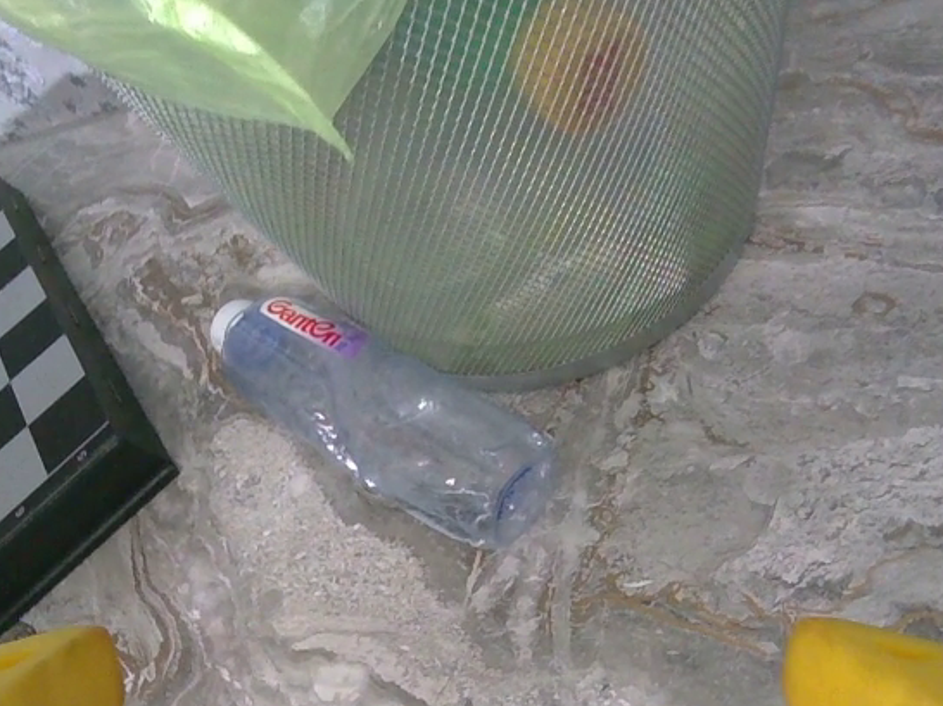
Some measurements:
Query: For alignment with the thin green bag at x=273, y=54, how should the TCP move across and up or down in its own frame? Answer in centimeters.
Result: The in-plane displacement from the gripper axis to the thin green bag at x=273, y=54 amounts to 3.4 cm to the left and 7.7 cm up.
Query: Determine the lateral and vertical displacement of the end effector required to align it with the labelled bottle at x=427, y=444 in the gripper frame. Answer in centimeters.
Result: To center the labelled bottle at x=427, y=444 on the tool axis, the gripper moves 0.7 cm to the left and 4.9 cm down.
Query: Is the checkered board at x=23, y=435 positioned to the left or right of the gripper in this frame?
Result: My answer: left.
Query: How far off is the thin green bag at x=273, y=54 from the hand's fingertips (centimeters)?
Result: It's 11.5 cm.
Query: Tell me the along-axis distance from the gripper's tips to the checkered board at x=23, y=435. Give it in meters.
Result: Close to 0.235 m.
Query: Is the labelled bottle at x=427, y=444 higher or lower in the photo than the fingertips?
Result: In the photo, the labelled bottle at x=427, y=444 appears higher than the fingertips.
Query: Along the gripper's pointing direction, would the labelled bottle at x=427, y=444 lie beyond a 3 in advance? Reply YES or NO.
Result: YES
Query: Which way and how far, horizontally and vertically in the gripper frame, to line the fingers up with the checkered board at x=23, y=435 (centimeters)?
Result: Go 21.8 cm to the left and 9.1 cm down.
